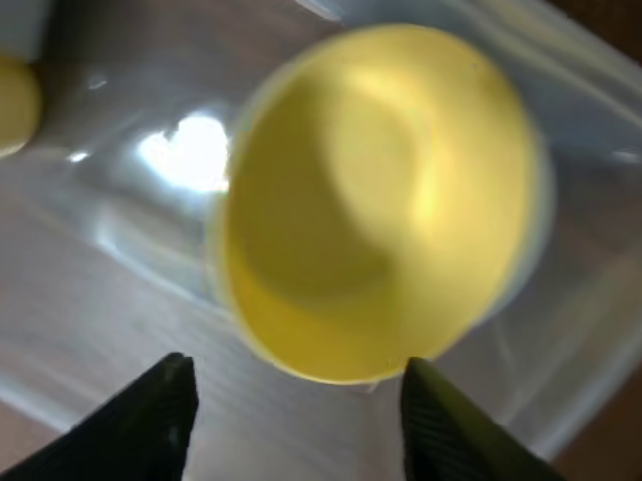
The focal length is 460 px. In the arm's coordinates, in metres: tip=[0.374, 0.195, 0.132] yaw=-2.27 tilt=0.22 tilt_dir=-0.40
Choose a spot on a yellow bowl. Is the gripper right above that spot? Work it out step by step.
Yellow bowl: pixel (381, 198)
Where the gripper would land: (309, 253)
Offset right in the picture ~ 0.030 m
Offset up in the picture ~ 0.024 m
Picture right, in the arm's axes = (cos(yaw), sin(yaw)) = (cos(-2.27), sin(-2.27)) = (-0.644, -0.765)
Picture up, in the arm's axes = (-sin(yaw), cos(yaw)) = (0.765, -0.644)
Move = offset right * picture right + offset up * picture up = 0.030 * (-0.644, -0.765) + 0.024 * (0.765, -0.644) = (-0.001, -0.038) m
New position = tip + move = (0.374, 0.195) + (-0.001, -0.038) = (0.373, 0.157) m
Distance to move = sqrt((-0.001)**2 + (-0.038)**2) = 0.038 m
Lined up (within 0.02 m)? 0.038 >= 0.02, so no
